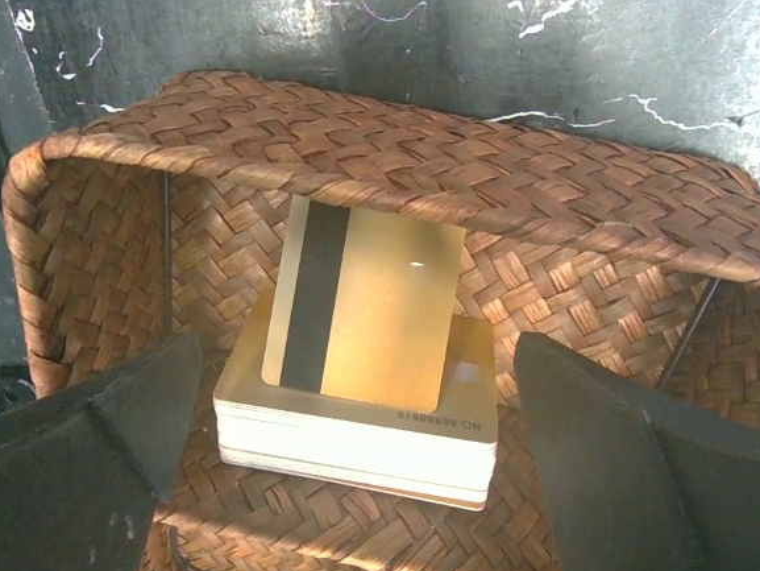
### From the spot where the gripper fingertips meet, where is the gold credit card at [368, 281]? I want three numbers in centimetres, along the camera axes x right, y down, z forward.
[0.9, -1.4, 2.2]

